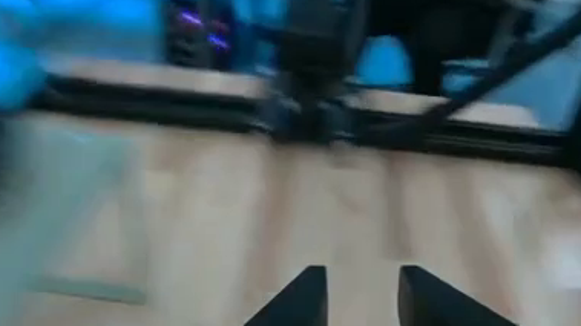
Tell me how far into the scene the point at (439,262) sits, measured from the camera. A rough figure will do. around 48 cm
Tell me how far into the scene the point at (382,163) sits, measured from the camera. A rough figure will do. around 64 cm
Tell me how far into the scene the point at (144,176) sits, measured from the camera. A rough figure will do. around 58 cm
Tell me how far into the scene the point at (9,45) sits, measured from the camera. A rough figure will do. around 331 cm
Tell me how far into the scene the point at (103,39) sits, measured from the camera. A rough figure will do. around 353 cm
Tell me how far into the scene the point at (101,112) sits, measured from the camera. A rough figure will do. around 68 cm
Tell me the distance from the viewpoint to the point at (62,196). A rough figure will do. around 28 cm
